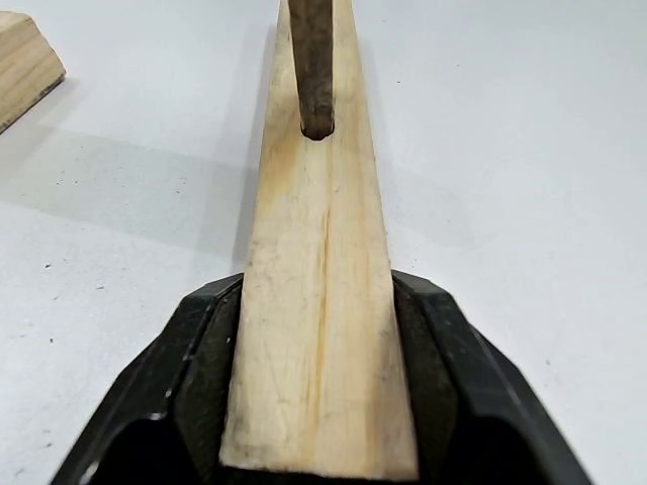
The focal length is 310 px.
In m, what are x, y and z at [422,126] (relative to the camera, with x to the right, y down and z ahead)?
(0.046, -0.061, 0.140)

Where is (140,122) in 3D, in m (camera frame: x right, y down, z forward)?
(-0.076, -0.058, 0.129)

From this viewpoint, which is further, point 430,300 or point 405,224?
point 405,224

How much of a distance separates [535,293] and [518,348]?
22 mm

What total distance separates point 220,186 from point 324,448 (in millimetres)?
91

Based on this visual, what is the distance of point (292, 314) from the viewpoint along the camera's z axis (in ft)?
0.253

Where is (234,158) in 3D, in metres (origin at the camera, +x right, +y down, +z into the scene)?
(-0.035, -0.041, 0.121)

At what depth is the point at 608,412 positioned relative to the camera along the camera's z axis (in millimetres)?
84

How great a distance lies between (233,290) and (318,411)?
0.116ft

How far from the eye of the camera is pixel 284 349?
0.240ft

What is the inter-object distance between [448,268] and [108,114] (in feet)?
0.491

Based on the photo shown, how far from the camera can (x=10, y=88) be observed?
11.7 centimetres

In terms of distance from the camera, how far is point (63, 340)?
8.3 cm

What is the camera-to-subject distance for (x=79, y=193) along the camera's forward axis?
109mm

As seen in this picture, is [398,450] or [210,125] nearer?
[398,450]

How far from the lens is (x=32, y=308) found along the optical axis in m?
0.087

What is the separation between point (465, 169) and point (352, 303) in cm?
8.7

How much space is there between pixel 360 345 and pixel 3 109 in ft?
0.530

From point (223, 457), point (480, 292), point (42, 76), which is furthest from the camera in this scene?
point (42, 76)

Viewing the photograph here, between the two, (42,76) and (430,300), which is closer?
(430,300)

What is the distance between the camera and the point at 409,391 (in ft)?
0.229

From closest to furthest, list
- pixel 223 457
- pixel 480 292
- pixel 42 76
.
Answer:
pixel 223 457, pixel 480 292, pixel 42 76

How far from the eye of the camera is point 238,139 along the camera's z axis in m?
0.127
